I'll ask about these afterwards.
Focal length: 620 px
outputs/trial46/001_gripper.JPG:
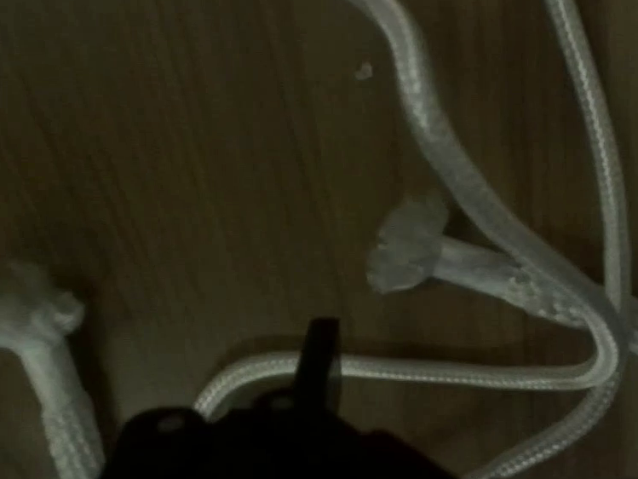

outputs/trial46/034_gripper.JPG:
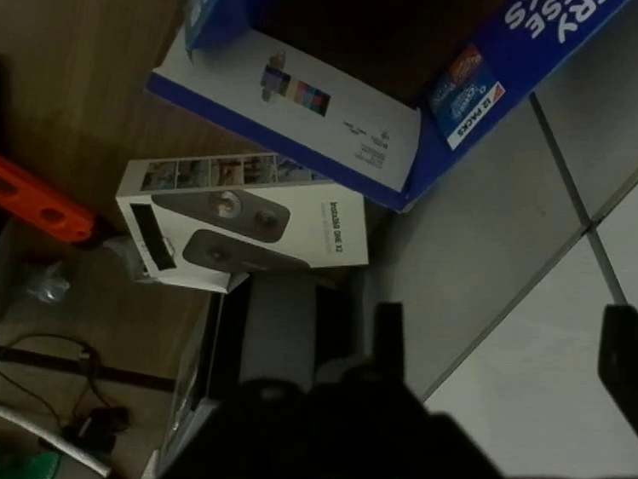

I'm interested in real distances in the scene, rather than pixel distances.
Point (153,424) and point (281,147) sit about 76.1 cm from each other.
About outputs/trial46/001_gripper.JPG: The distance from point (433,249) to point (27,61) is 11.5 cm.
